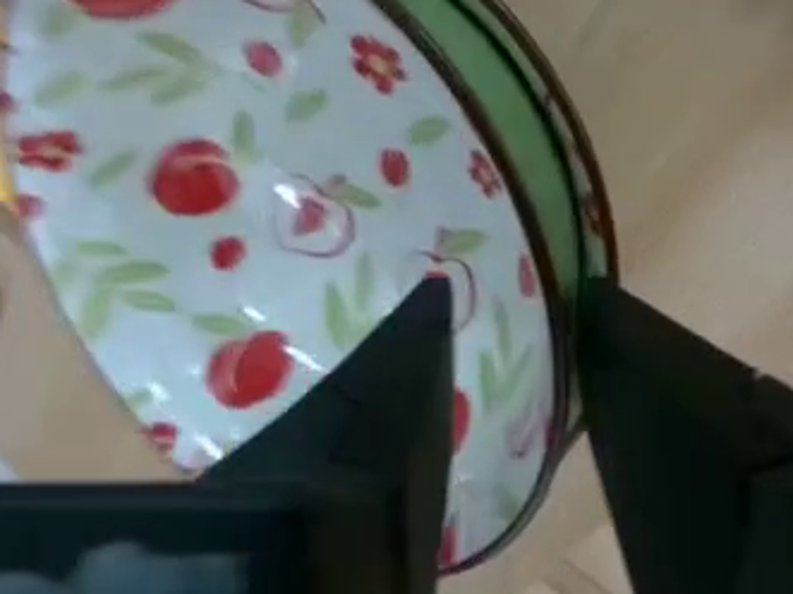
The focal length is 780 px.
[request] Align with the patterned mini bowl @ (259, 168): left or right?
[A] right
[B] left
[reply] B
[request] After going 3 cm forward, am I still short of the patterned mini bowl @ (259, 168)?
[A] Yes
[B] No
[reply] A
